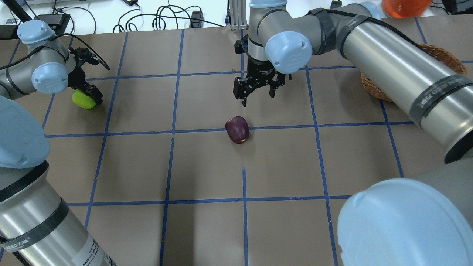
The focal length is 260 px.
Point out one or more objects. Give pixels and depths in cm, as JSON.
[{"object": "aluminium frame post", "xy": [237, 8], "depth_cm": 97.5}]
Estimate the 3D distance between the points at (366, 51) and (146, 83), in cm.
80.2
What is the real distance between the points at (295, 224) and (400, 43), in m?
0.55
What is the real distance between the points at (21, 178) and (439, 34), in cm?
133.5
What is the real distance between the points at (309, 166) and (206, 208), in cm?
34.6
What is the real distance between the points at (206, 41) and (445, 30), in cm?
94.5
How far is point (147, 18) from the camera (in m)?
1.24
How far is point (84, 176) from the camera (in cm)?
84.3
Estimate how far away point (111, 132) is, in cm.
90.5
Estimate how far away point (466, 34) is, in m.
0.99
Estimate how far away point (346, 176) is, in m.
0.80
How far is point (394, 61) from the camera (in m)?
0.37
